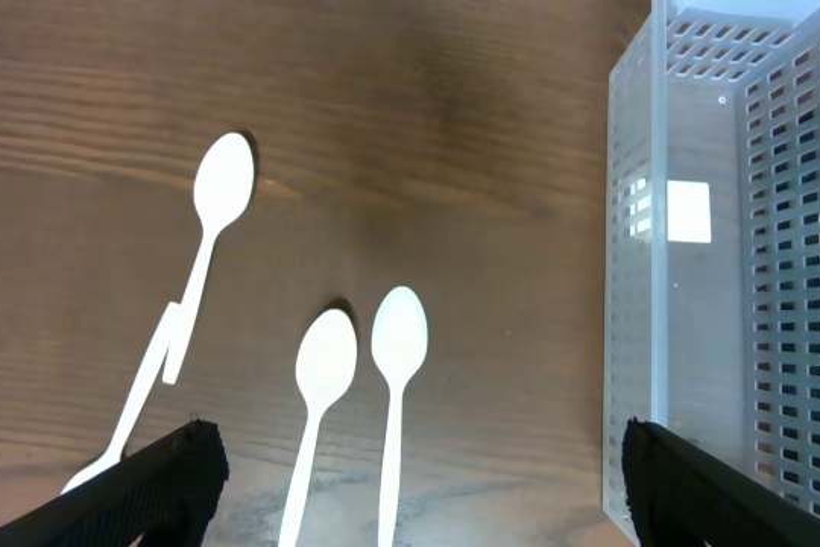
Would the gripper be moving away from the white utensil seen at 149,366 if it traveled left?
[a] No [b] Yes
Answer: a
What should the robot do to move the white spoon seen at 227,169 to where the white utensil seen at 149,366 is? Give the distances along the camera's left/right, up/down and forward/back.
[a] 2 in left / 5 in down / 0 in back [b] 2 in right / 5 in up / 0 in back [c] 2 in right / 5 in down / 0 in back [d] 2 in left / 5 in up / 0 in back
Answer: a
